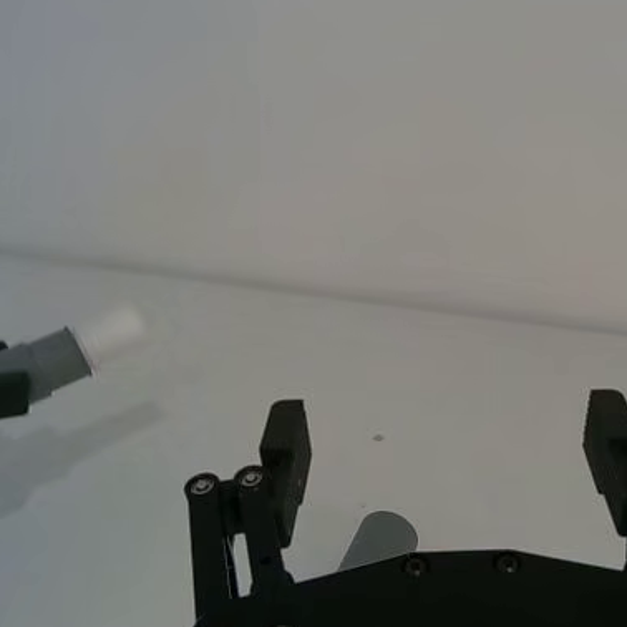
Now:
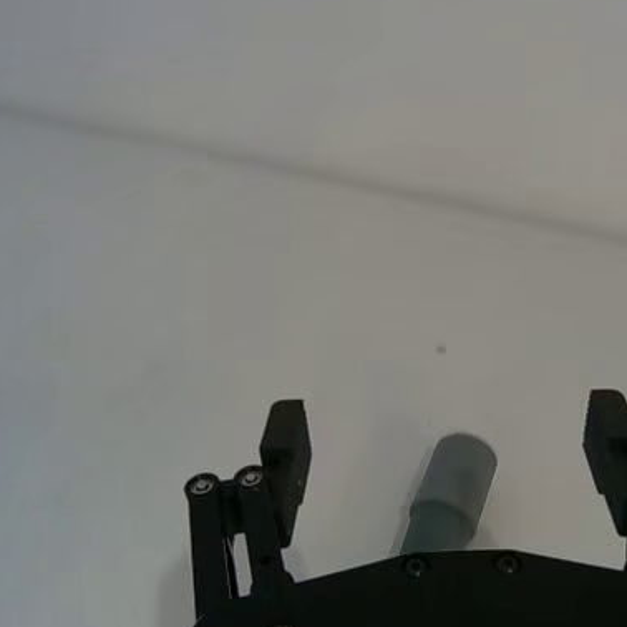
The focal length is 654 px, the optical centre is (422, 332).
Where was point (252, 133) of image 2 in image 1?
[210, 255]
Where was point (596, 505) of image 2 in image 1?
hidden
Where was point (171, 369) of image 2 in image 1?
[117, 473]
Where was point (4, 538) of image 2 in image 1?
out of view
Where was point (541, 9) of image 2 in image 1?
[447, 131]
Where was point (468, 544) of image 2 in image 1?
hidden
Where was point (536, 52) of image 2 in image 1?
[448, 167]
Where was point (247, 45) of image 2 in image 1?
[200, 179]
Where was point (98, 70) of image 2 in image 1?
[71, 209]
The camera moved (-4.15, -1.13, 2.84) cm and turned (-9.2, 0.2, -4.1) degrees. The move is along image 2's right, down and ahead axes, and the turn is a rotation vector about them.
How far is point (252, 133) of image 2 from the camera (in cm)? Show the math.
Match in image 1: (210, 255)
Lens distortion: small
Corrected for the turn = (210, 255) rotated by (9.2, -0.2, 4.1) degrees = (210, 130)
Parallax in x = 210 - 252 = -42 px
Pixels from centre = 210 - 422 = -212 px
Depth = (focal length · move right - pixels from centre · move ahead) / parallax = (654 · (-4.15) - (-212) · 2.84) / (-42) = (-2714.1 - (-602.08)) / (-42) = -2112.02 / (-42) = 50.3 cm
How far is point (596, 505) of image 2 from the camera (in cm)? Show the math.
Match in image 1: hidden, so can't triangulate
Depth ≈ 25.2 cm
